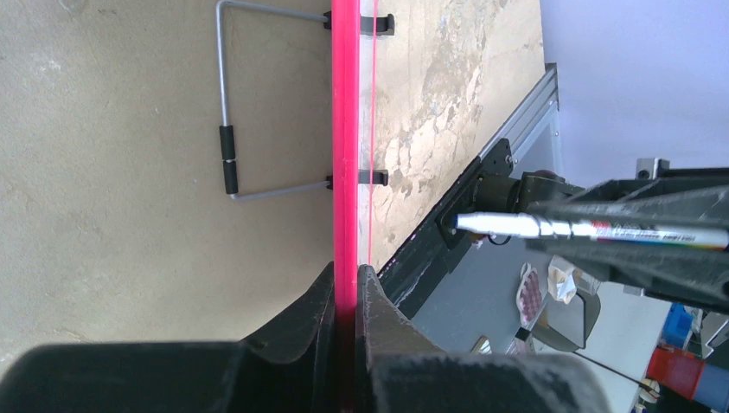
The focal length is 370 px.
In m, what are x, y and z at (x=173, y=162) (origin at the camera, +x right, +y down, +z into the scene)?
(-0.141, -0.032, 0.275)

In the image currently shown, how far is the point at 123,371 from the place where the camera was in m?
0.032

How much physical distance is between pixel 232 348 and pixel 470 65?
1.743 ft

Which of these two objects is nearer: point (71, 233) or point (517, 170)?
point (71, 233)

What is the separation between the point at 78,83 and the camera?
0.228 metres

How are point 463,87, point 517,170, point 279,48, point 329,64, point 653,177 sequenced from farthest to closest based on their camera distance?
1. point 517,170
2. point 463,87
3. point 329,64
4. point 279,48
5. point 653,177

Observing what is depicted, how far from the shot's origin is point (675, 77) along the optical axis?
558 mm

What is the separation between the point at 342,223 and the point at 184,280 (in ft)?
0.851

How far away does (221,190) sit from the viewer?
1.003ft

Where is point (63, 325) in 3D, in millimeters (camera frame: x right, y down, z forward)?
(-205, 81, 252)

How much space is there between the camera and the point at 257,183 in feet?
1.071

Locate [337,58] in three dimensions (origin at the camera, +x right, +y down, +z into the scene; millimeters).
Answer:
(-6, -31, 79)

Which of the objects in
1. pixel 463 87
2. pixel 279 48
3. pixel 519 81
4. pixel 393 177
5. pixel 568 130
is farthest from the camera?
pixel 568 130

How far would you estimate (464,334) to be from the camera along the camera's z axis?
0.683m

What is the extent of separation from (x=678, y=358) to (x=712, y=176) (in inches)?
113.59

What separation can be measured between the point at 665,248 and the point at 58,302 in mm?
347

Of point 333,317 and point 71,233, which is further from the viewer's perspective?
point 71,233

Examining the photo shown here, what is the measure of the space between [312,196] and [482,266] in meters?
0.407

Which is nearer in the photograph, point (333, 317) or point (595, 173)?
point (333, 317)

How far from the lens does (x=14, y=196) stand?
22.1cm

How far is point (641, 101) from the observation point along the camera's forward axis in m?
0.612

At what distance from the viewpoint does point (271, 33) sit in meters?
0.303

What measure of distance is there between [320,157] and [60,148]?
19.9 cm
